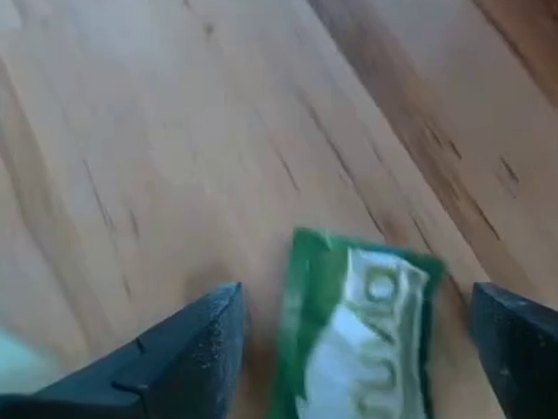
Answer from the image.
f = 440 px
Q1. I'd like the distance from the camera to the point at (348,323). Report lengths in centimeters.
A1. About 9.8 centimeters.

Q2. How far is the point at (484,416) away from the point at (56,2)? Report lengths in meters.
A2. About 0.160 meters.

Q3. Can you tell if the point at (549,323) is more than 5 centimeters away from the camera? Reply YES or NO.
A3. YES.

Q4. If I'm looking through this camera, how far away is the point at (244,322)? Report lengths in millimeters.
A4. About 106 millimeters.

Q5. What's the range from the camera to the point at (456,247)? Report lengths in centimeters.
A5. About 10.9 centimeters.

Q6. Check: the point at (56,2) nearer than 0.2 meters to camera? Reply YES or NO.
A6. YES.

